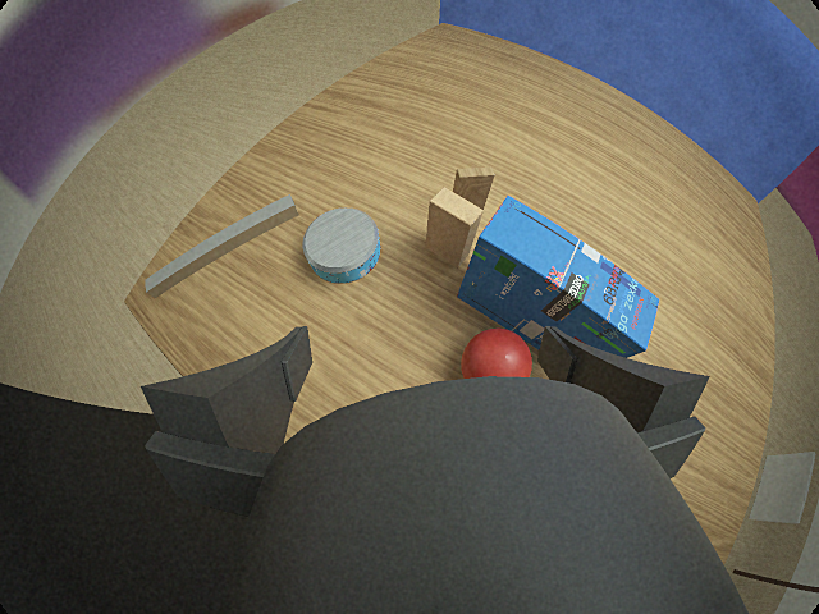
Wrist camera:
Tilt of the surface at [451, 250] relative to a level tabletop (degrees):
90
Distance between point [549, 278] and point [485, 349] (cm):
8.2
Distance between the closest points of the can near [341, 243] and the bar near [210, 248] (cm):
4.7
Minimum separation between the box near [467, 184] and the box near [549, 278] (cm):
7.3
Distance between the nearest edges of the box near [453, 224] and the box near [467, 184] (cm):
3.8
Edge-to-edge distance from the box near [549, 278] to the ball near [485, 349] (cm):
1.6
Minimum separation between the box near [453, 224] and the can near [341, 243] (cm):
5.2
